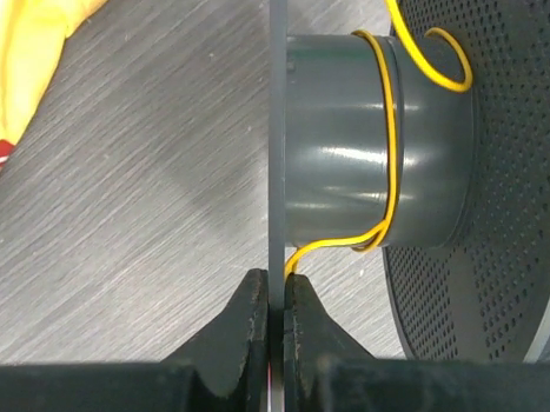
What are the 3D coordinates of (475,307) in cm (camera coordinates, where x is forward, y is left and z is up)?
(15.0, -6.0, -3.0)

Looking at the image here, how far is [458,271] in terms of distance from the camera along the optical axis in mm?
161

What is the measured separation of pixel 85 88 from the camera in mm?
331

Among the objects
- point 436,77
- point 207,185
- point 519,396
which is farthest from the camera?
point 207,185

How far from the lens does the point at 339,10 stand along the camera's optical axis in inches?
13.28

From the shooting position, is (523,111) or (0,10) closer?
(523,111)

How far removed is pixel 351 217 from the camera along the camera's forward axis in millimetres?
166

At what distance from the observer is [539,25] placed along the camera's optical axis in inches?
4.79

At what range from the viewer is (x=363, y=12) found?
339 millimetres

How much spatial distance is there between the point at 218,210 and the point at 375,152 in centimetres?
21.1

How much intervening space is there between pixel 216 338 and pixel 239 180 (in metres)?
0.266

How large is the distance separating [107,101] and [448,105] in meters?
0.242

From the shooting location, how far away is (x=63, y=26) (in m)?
0.311

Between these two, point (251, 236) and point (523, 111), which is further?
point (251, 236)

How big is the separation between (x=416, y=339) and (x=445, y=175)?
0.068 metres

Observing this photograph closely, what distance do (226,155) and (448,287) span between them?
0.213 meters

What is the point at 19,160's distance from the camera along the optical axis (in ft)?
1.101

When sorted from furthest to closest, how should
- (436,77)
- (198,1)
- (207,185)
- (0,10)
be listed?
1. (207,185)
2. (198,1)
3. (0,10)
4. (436,77)

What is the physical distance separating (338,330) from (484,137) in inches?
3.35

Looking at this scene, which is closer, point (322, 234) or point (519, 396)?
point (519, 396)

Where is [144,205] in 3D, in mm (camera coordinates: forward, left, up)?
(351, 89, 0)

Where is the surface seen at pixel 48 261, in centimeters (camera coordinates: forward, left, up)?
(35.2, 15.6, -3.9)

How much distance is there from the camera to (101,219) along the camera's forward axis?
1.147 feet
